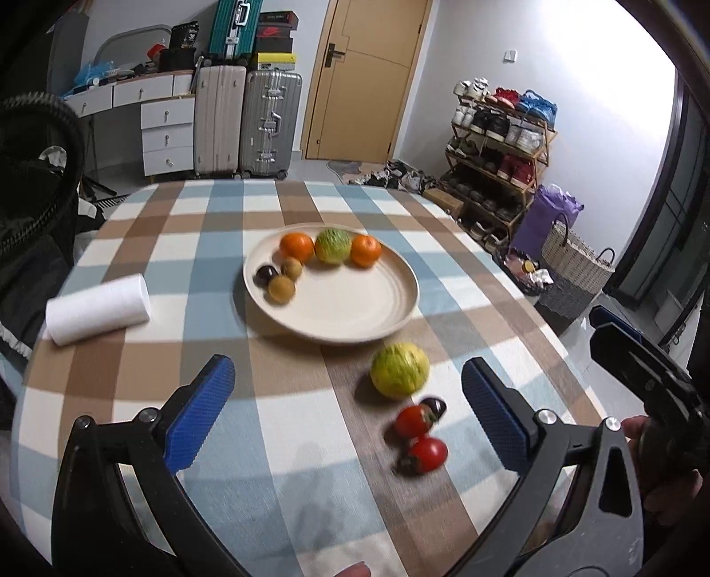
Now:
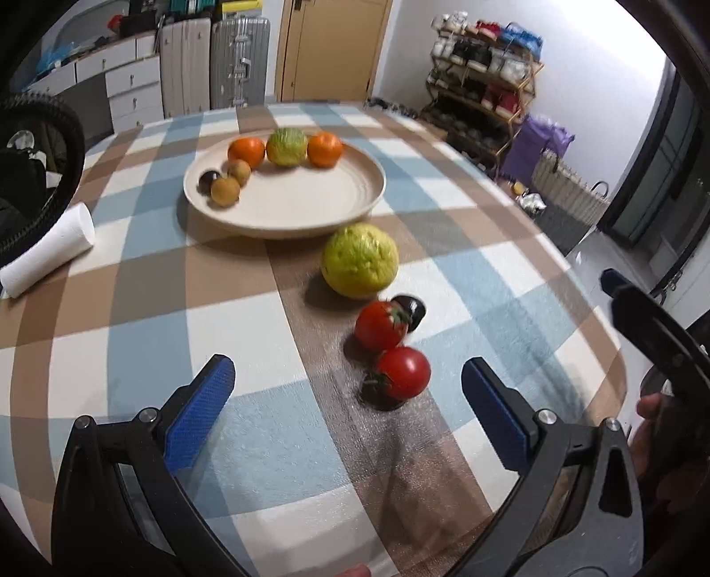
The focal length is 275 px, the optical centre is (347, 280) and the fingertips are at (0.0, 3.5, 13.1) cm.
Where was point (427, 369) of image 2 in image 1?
[445, 451]
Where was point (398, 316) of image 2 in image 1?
[429, 418]
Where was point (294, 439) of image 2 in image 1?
[345, 500]
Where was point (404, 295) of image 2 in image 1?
[431, 397]
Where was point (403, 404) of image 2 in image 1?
[425, 476]
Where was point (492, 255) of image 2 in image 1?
[501, 352]
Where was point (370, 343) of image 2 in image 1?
[405, 433]
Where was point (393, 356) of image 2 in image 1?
[422, 443]
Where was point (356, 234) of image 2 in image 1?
[401, 354]
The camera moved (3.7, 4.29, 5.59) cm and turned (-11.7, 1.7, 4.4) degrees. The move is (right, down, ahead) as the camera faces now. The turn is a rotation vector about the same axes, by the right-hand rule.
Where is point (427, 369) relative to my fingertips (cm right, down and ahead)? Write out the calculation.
Same point in image 1: (445, 451)
Lens distortion: too large to triangulate
Depth by eye: about 15.3 cm
Right of the camera: about 4.8 cm
Down from the camera: about 5.3 cm
Offset = (right, down, depth) - fingertips = (4.8, 5.3, 15.3) - (0.0, 3.5, 13.1) = (4.8, 1.8, 2.2) cm
Between the fingers? no
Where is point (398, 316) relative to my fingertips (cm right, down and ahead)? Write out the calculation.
Same point in image 1: (429, 418)
Lens distortion: too large to triangulate
Depth by eye: about 16.2 cm
Right of the camera = (x - centre x) * depth / focal length = (398 - 347) * 16.2 / 275 = 3.0 cm
Down from the camera = (y - centre y) * depth / focal length = (316 - 280) * 16.2 / 275 = 2.1 cm
Offset = (right, down, depth) - fingertips = (3.0, 2.1, 16.2) - (0.0, 3.5, 13.1) = (3.0, -1.4, 3.1) cm
Between the fingers? no
